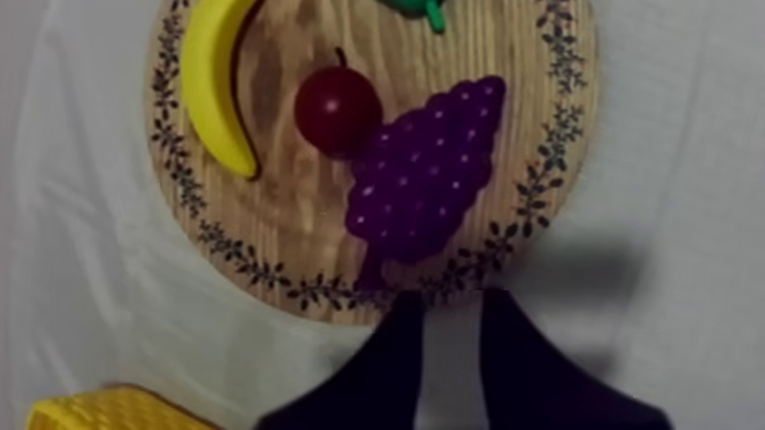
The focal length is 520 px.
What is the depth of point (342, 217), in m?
0.338
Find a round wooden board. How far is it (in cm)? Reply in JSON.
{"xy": [262, 223], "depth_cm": 34.8}
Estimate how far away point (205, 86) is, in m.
0.315
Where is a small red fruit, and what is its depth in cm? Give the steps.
Pixel: (338, 102)
Opposite edges: (307, 78), (367, 140)
Span in the image = √((367 − 307)² + (140 − 78)²) = 86 px
Physical span ≈ 5.1 cm
Depth = focal length × physical span ÷ span in the image = 520 × 5.1 ÷ 86 = 30.8 cm
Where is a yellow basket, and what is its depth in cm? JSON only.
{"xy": [121, 407], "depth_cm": 32.9}
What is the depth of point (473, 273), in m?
0.317
